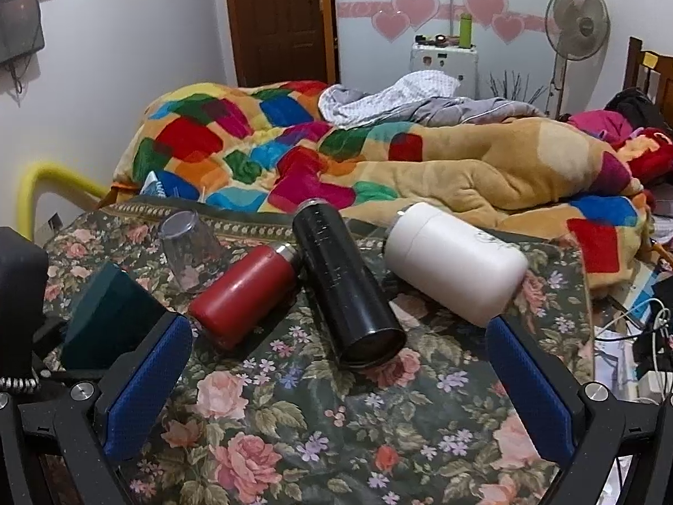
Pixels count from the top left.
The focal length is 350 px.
Which of these is closer to the viewer: the floral cloth at x=324, y=440 or the black flask at x=344, y=290? the floral cloth
Which of these is closer to the viewer: the white flask at x=454, y=270 or the colourful quilt at x=347, y=151? the white flask
Measure the width of the red flask at x=240, y=295 from the image. I need it in millimetres. 58 millimeters
how wide would u say the white flask at x=454, y=270 is
I need it in millimetres. 80 millimeters
